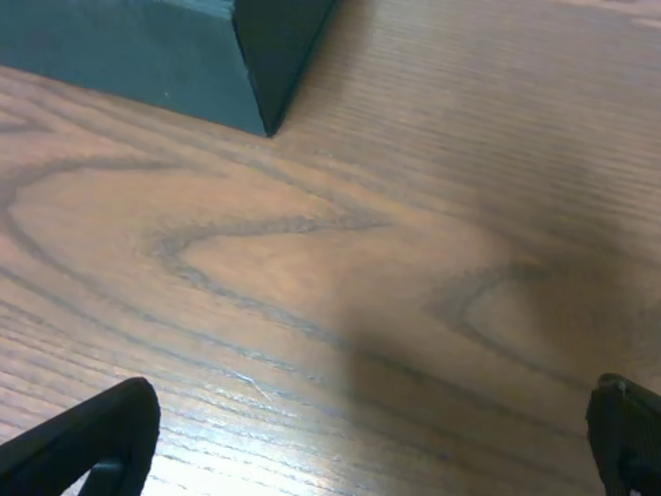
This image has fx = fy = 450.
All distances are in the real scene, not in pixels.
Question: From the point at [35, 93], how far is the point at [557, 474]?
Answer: 33.0 cm

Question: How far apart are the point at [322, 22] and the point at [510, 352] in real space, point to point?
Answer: 21.5 cm

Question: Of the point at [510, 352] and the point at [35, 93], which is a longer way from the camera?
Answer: The point at [35, 93]

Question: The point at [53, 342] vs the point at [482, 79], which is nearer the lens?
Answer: The point at [53, 342]

